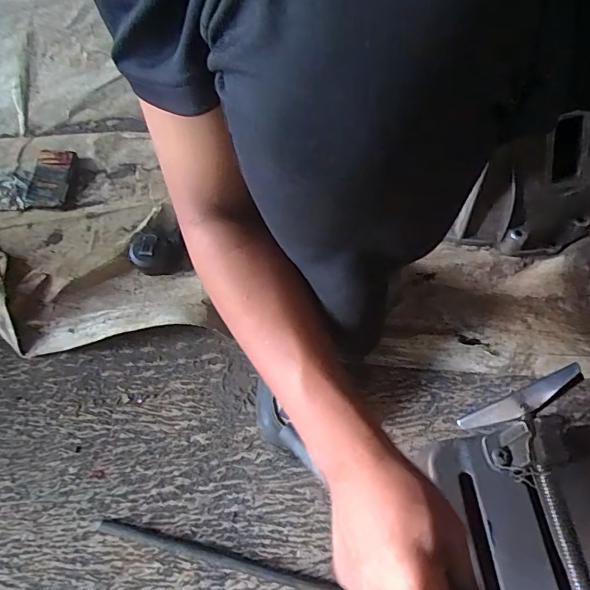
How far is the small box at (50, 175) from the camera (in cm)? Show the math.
Opposite edges: (57, 150), (43, 208)
Actual span ≈ 9.4 cm
Span in pixels = √((57 - 43)² + (208 - 150)²) = 60 px
Focal length ≈ 460 px
Distance = focal length · actual span / span in pixels = 460 · 9.4 / 60 = 72.1 cm
